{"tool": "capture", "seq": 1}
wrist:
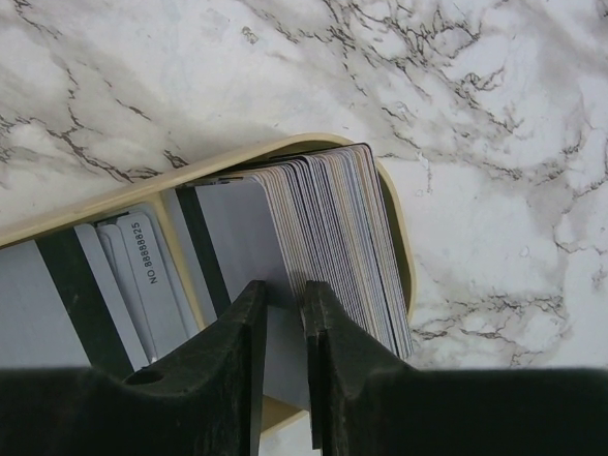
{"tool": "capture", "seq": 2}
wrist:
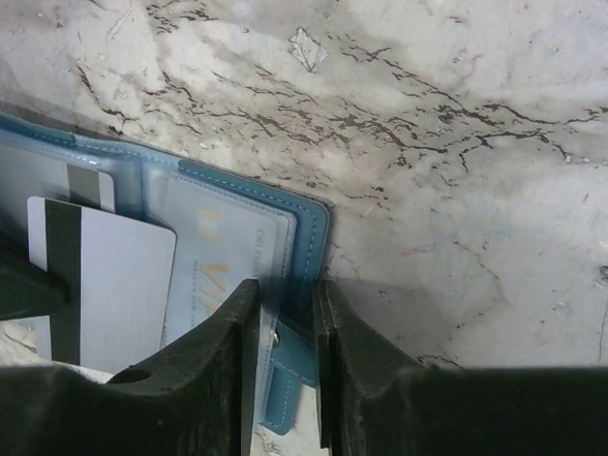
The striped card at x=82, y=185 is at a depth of 16.5 cm.
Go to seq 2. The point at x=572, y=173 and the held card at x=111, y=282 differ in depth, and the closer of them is the point at x=572, y=173.
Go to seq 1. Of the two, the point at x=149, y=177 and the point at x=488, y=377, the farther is the point at x=149, y=177.
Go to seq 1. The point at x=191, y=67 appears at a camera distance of 17.9 cm.
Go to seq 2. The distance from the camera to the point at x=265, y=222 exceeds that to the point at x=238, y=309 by 3.3 cm.
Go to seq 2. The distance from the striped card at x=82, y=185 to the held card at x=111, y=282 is 4.1 cm.
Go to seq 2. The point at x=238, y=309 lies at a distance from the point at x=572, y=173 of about 8.9 cm.
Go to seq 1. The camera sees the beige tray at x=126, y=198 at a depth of 16.3 cm.
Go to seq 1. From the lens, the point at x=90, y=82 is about 16.6 cm away.
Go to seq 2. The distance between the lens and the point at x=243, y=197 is 14.9 cm.
